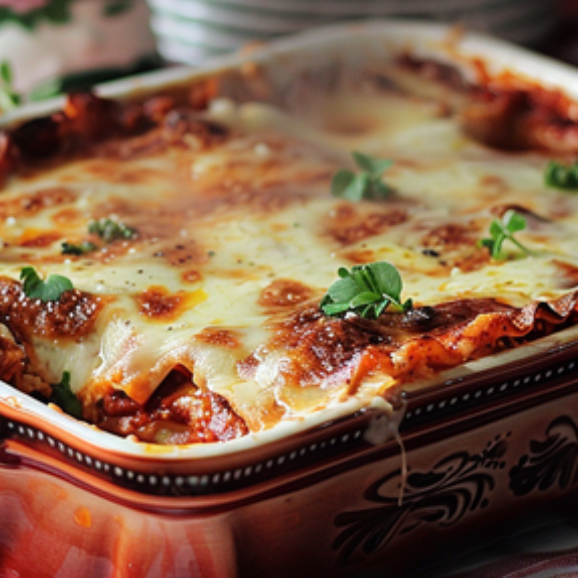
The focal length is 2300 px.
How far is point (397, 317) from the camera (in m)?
0.867
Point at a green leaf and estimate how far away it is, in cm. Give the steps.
Position in the image: (365, 291)
Edge pixels: (323, 299), (401, 284)
Span in pixels = sqrt((401 - 323)^2 + (299 - 284)^2) = 79 px
Physical span ≈ 3.0 cm
Distance = focal length * physical span / span in pixels = 2300 * 3.0 / 79 = 87.3 cm
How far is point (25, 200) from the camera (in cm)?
96.4
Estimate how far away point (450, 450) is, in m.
0.840
